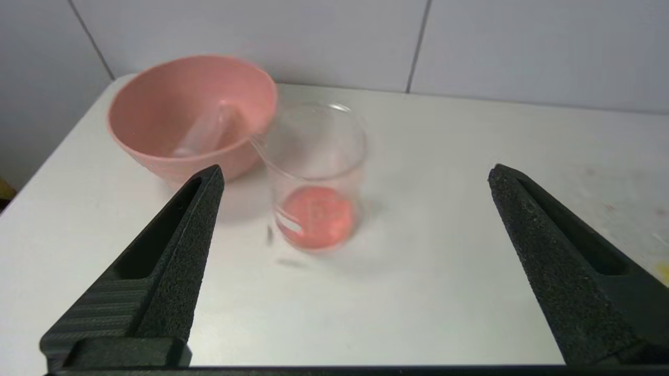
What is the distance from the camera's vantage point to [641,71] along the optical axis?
0.39m

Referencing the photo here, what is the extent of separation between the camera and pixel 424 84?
42.7 cm

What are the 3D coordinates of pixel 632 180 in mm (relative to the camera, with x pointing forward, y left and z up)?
(360, -325, 6)

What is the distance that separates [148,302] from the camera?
6.7cm

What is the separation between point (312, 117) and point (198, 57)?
0.17 m

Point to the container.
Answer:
(316, 177)

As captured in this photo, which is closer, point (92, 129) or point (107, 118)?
point (107, 118)

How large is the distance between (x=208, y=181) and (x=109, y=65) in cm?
45.2

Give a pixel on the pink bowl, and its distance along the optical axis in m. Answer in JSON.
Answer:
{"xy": [157, 98], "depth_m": 0.345}

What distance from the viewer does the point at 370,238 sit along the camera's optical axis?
31.2cm

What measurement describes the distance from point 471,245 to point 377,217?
9.0cm

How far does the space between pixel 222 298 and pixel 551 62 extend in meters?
0.43

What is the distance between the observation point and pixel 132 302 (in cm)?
6.6

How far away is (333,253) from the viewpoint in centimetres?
30.2

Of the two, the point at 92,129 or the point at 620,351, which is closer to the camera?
the point at 620,351

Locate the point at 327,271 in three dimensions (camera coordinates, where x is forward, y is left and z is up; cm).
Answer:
(29.2, 0.3, -7.5)

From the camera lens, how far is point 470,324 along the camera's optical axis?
0.876ft

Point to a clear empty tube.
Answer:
(206, 130)

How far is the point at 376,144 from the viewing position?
385 millimetres

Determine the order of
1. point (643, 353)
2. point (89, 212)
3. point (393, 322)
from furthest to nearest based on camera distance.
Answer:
1. point (89, 212)
2. point (393, 322)
3. point (643, 353)
